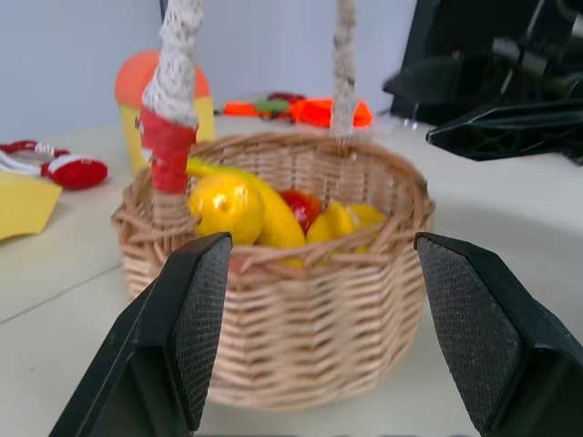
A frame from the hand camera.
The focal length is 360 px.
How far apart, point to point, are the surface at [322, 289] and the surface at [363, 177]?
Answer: 15.3 centimetres or so.
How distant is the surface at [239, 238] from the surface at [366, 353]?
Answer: Approximately 9.9 centimetres.
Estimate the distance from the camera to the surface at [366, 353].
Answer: Estimated at 19.6 centimetres.
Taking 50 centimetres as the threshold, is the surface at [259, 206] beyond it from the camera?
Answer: no
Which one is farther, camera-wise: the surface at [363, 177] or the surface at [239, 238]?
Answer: The surface at [363, 177].
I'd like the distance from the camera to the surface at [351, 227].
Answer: Around 23.5 centimetres.
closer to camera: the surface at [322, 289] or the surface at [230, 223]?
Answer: Looks like the surface at [322, 289].
